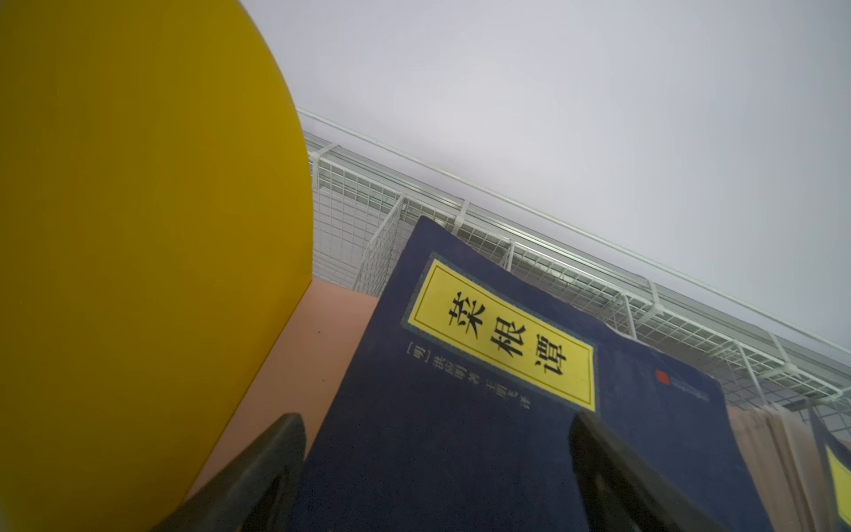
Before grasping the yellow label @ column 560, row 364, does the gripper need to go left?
Nope

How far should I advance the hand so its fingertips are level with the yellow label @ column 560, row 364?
59 millimetres

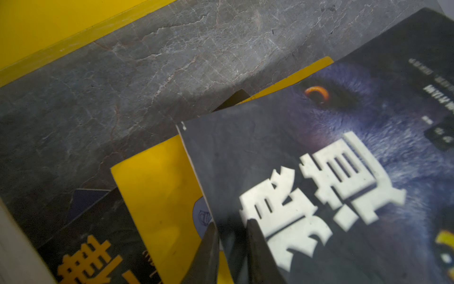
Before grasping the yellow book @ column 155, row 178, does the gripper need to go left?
Yep

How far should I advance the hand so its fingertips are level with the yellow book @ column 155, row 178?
19 millimetres

